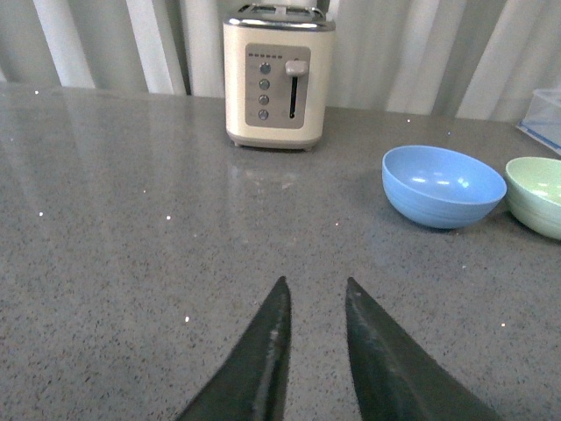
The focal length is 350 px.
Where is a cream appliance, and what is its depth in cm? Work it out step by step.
Pixel: (277, 46)
Endpoints: (225, 74), (328, 79)
Apparent size = sqrt((328 - 225)^2 + (79 - 74)^2) = 103 px
Real size ≈ 14.3 cm
Distance from the camera = focal length * real size / apparent size = 350 * 14.3 / 103 = 48.6 cm
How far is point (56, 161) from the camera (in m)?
0.486
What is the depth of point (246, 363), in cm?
6.6
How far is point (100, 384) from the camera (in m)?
0.231
